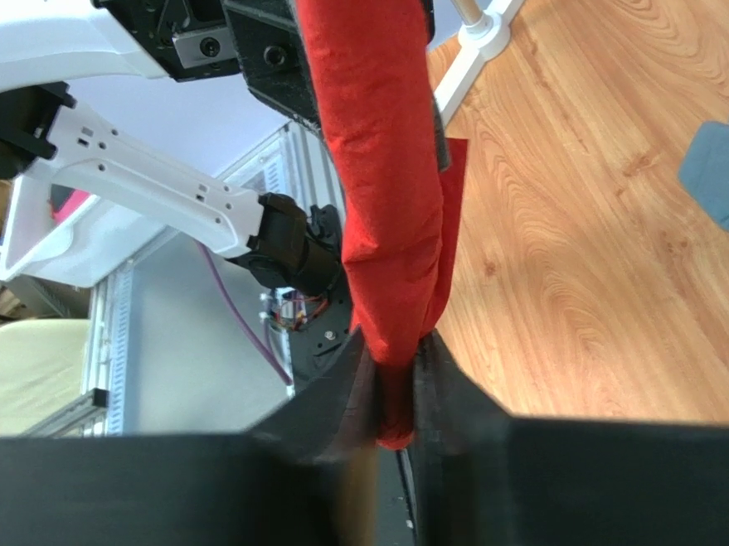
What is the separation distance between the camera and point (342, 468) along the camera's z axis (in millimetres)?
68

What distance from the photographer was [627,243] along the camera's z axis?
1.526ft

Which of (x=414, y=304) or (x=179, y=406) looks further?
(x=179, y=406)

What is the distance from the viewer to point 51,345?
1424 mm

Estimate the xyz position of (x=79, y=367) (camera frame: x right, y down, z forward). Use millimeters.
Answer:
(-750, 250, 1444)

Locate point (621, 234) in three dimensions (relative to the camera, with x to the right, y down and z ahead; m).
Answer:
(0.233, -0.035, 0.471)

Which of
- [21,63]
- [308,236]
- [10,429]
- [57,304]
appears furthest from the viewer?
[57,304]

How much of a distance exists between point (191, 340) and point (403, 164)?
0.776 meters

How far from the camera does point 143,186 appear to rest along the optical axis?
48.1cm

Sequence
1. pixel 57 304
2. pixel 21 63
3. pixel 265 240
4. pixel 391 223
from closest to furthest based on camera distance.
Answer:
pixel 391 223 < pixel 21 63 < pixel 265 240 < pixel 57 304

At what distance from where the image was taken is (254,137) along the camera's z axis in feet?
2.925

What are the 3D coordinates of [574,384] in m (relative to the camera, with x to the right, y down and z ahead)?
(0.181, 0.096, 0.450)

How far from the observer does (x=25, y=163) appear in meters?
0.418

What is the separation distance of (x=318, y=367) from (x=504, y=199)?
28.6 centimetres

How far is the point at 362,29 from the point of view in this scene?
7.5cm

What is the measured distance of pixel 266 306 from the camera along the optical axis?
72.1cm

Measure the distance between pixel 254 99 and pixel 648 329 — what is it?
0.654 meters

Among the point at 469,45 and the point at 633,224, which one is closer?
the point at 633,224

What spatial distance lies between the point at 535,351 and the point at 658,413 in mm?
114

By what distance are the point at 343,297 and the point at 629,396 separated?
332mm

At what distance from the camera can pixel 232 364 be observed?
2.394ft

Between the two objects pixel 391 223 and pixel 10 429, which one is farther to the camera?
pixel 10 429

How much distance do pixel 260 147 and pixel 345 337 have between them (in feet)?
1.356
